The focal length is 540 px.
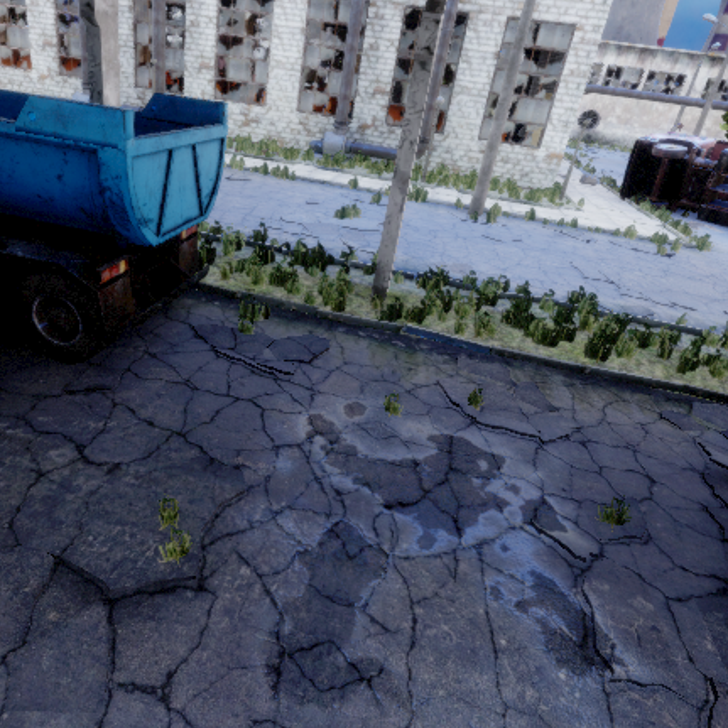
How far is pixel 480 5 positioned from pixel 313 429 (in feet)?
79.5

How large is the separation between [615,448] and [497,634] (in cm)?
369

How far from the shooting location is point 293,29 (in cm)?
2465

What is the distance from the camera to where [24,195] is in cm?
606

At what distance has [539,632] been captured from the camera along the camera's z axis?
4.75m

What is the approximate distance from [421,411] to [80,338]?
4.53 meters

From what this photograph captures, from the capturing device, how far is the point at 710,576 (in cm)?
571

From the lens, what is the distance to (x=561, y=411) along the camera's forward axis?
8.03 metres

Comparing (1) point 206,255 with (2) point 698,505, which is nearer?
(2) point 698,505

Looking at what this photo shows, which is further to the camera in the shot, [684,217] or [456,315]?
[684,217]

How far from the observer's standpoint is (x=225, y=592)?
4.44 metres

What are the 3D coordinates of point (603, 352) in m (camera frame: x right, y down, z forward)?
(4.04, -0.23, 9.69)

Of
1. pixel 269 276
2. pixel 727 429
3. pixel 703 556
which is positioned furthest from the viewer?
pixel 269 276

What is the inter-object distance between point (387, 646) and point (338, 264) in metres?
8.91

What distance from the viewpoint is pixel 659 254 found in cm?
1785

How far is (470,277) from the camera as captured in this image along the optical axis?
11.9 meters

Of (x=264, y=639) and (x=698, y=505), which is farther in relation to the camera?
(x=698, y=505)

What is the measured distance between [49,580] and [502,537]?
4103 mm

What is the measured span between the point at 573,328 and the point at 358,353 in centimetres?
421

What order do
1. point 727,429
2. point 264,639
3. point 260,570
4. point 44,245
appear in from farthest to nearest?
point 727,429 → point 44,245 → point 260,570 → point 264,639

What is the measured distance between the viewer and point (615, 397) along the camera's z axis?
8.68 m

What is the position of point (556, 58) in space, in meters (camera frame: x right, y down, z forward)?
(10.95, -17.66, 31.37)

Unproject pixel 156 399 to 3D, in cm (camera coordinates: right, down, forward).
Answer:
(-259, 43, 650)
